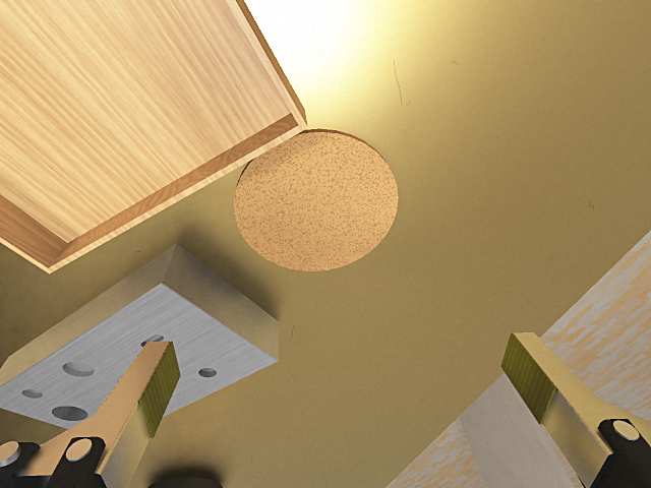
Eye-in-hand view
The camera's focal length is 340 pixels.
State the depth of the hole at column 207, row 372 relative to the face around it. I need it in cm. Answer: 0.4
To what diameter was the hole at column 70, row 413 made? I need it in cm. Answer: 2.1
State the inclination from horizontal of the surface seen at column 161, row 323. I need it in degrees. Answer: 0
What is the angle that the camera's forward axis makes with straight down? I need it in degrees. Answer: 39
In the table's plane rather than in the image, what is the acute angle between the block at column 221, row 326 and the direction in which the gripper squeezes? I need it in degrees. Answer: 34
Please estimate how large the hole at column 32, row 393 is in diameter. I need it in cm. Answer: 1.1
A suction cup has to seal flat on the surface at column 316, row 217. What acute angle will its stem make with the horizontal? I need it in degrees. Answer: 90
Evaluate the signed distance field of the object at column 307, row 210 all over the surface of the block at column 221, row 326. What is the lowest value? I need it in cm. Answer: 3.2
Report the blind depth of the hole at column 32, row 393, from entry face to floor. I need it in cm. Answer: 0.3
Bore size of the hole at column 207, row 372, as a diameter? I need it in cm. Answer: 1.1
